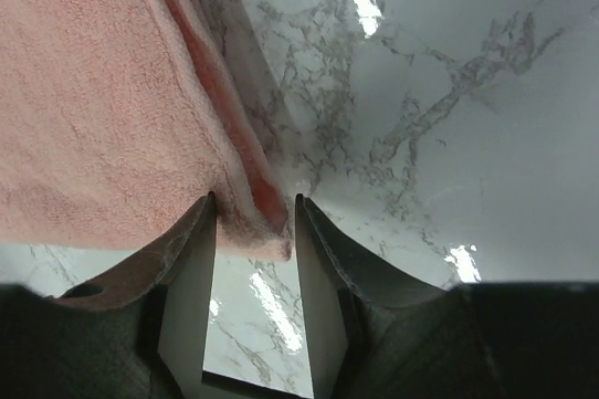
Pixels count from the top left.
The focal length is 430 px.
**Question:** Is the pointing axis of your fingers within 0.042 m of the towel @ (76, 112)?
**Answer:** no

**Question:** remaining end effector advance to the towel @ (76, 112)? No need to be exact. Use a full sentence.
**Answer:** The axial distance from the jaws to the towel @ (76, 112) is 0.05 m.

